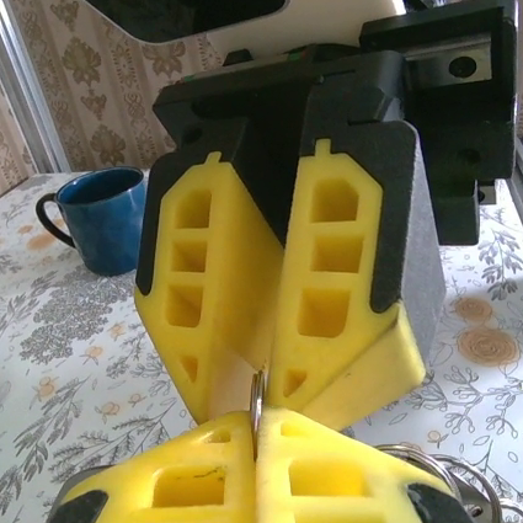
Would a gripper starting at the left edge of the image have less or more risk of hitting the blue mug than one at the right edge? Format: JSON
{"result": "more"}
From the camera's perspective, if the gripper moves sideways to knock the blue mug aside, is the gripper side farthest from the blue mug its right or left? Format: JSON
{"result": "right"}
